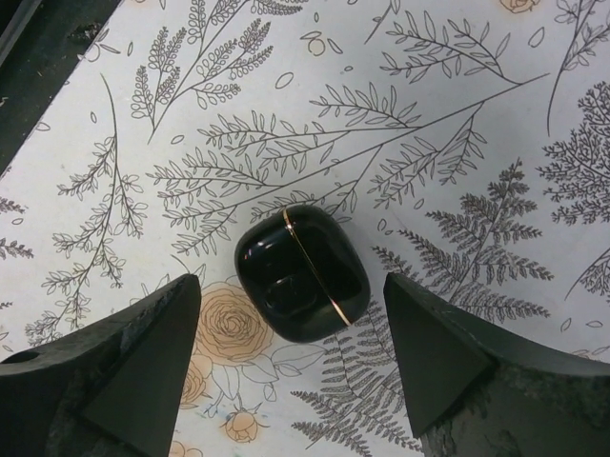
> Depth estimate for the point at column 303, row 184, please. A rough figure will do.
0.17 metres
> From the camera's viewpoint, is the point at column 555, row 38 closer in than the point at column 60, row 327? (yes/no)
yes
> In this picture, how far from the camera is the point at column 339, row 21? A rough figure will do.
0.15 metres
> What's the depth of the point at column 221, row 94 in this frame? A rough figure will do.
0.16 metres
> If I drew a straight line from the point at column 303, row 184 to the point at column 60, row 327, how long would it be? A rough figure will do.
0.13 metres
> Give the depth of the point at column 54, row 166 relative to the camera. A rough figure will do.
0.16 metres
